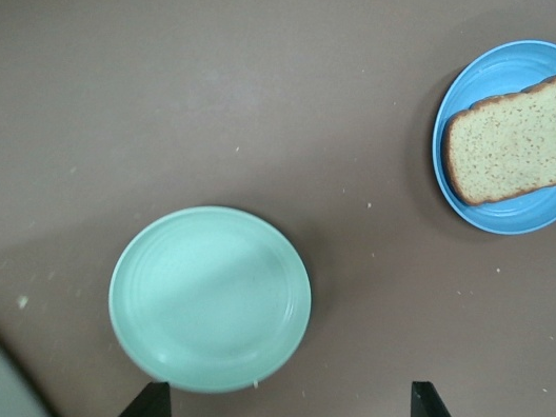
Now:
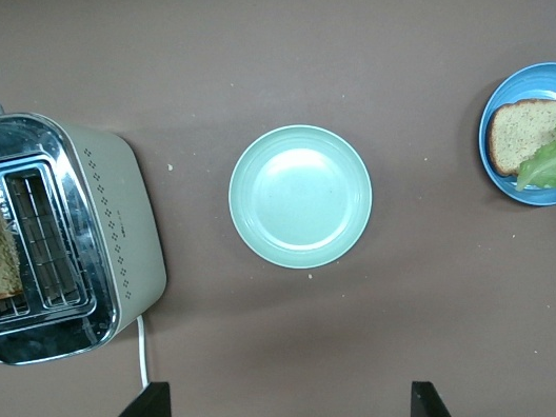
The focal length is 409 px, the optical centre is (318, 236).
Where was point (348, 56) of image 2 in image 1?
[229, 90]
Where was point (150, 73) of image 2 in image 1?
out of view
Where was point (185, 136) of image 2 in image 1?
[29, 255]
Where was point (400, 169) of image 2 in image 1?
[339, 225]
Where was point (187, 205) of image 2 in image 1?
[65, 343]
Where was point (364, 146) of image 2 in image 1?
[284, 208]
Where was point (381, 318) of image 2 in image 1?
[356, 405]
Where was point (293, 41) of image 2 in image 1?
[144, 87]
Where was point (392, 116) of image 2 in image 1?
[312, 159]
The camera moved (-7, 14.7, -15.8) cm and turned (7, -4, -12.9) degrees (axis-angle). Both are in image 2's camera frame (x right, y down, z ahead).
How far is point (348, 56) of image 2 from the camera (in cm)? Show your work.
In image 1: (229, 90)
Lens distortion: small
With the camera's turn undone = (229, 90) rotated by (-7, 4, 12.9) degrees = (289, 133)
Parallax in y = 133 − 56 = 77 px
Pixels from centre = 133 − 236 = -103 px
Depth = (focal length × move down − pixels from centre × move ahead) / parallax = (409 × 14.7 − (-103) × (-15.8)) / 77 = (6012.3 − 1627.4) / 77 = 4384.9 / 77 = 56.9 cm
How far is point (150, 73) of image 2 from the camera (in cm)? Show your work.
In image 1: out of view, so can't triangulate
Depth by eye ≈ 55.6 cm
